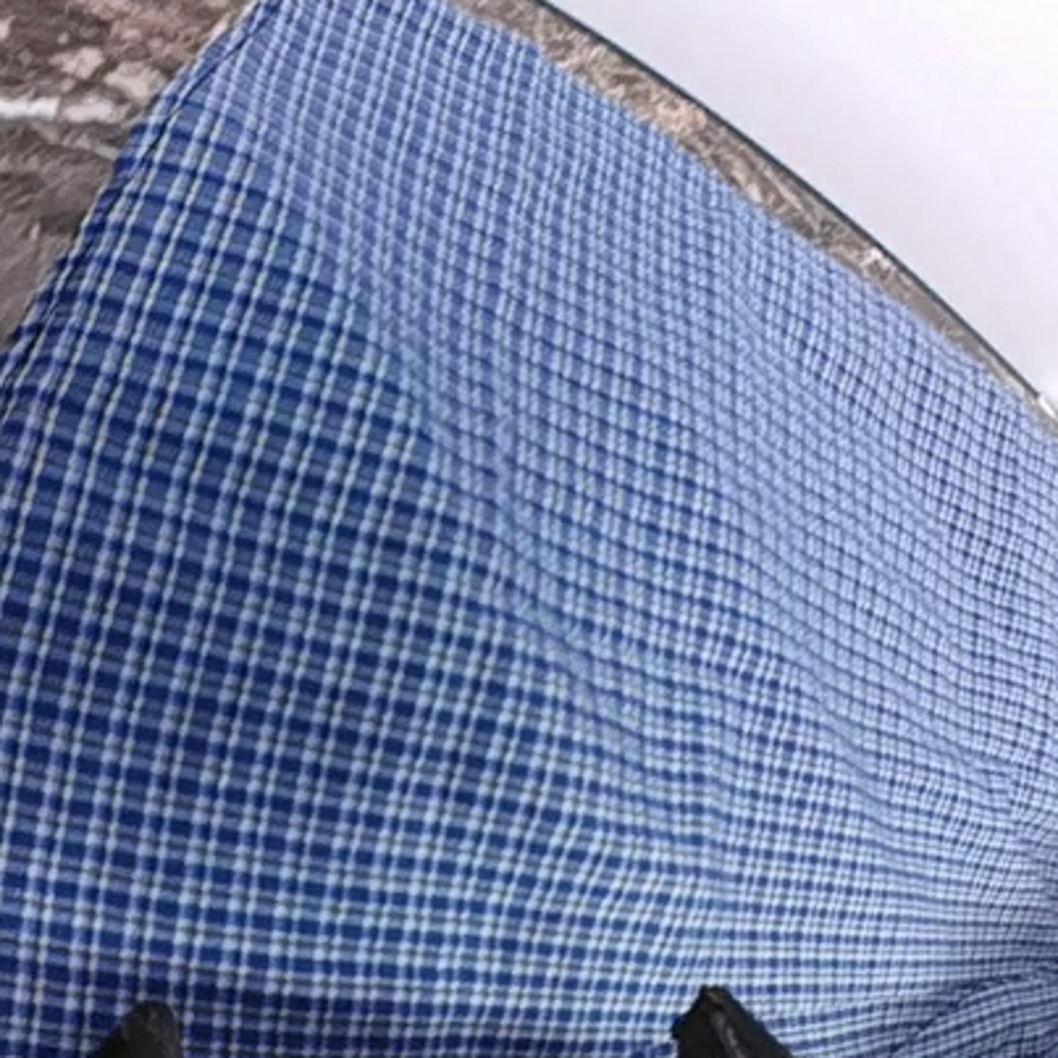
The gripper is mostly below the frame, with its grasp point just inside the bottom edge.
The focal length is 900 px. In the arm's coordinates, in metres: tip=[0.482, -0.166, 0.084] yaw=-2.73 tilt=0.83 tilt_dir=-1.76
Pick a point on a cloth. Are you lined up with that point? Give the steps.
Cloth: pixel (410, 678)
Going straight down, the gripper lands at: (244, 953)
Offset right in the image ≈ 0.029 m
Offset up in the image ≈ 0.049 m
Image right, in the arm's axes = (cos(yaw), sin(yaw)) = (cos(-2.73), sin(-2.73)) = (-0.916, -0.400)
Image up, in the arm's axes = (-sin(yaw), cos(yaw)) = (0.400, -0.916)
Move = offset right * image right + offset up * image up = 0.029 * (-0.916, -0.400) + 0.049 * (0.400, -0.916) = (-0.007, -0.056) m
Target = tip + move = (0.482, -0.166) + (-0.007, -0.056) = (0.475, -0.222) m
Distance to move = sqrt((-0.007)^2 + (-0.056)^2) = 0.056 m
Lined up (within 0.02 m)? 0.056 >= 0.02, so no
